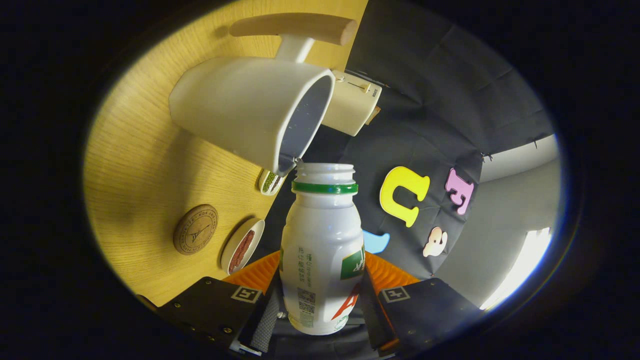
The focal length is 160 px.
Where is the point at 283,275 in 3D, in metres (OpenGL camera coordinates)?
(-0.027, -0.069, -0.093)

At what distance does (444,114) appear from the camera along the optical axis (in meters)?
0.73

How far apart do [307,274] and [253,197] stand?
34.1 centimetres

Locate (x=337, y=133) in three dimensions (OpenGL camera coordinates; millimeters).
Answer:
(70, 297, -756)

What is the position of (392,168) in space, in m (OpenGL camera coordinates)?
(0.347, 0.102, -0.764)

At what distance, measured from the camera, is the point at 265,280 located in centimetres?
8.5

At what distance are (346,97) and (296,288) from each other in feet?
1.50

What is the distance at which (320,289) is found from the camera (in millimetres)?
81

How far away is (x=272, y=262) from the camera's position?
11.2 cm

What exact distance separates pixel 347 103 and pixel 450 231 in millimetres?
1032

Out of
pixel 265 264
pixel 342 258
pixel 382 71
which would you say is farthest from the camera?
pixel 382 71

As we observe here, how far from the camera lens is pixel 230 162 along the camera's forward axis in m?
0.21

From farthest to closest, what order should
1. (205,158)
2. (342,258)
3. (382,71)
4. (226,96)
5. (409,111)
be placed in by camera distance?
(409,111) > (382,71) > (205,158) > (342,258) > (226,96)

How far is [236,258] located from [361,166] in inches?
26.22

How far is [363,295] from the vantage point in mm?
86

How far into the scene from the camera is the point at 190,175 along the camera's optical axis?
130mm

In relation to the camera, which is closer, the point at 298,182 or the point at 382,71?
the point at 298,182

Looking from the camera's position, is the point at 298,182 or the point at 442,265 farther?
the point at 442,265

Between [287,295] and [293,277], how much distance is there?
0.093 ft

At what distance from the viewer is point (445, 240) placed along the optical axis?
0.78 meters

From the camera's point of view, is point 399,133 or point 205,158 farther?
point 399,133

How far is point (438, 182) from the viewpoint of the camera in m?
0.78

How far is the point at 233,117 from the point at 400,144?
0.87 meters
